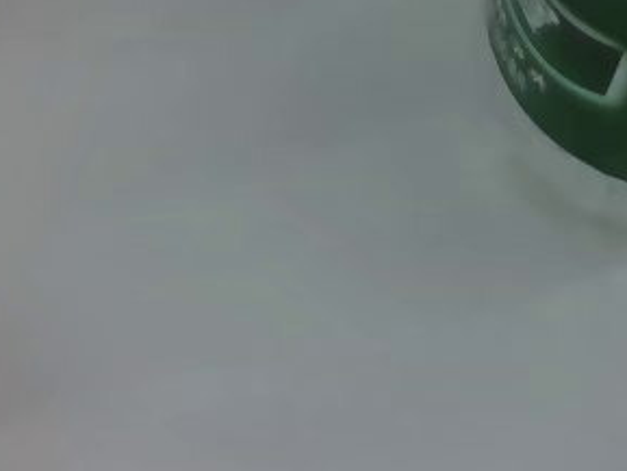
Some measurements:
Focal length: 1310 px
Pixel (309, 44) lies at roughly 223 millimeters from the camera.
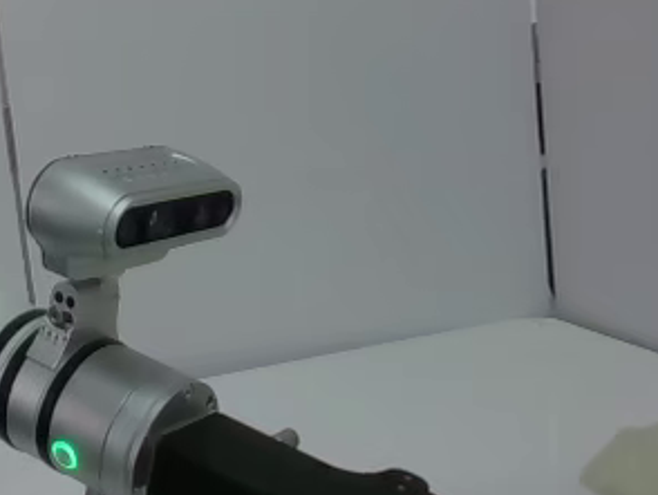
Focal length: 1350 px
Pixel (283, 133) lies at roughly 976 millimeters from the camera.
